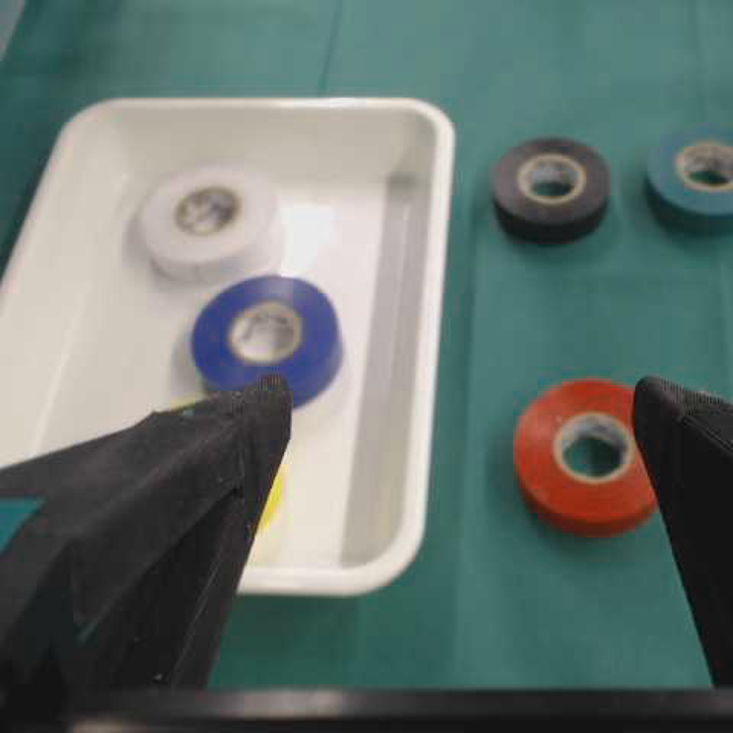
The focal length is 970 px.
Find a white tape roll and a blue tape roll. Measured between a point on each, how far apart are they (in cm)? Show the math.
White tape roll: at (208, 225), depth ≈ 54.3 cm
Blue tape roll: at (272, 324), depth ≈ 51.2 cm
Difference in the image plane ≈ 7.0 cm
Depth difference = 54.3 − 51.2 = 3.1 cm
Total distance = √(difference in the image plane² + depth difference²) = √(7.0² + 3.1²) = 7.7 cm
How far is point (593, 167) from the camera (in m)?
0.551
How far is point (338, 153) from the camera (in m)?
0.569
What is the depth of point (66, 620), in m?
0.092
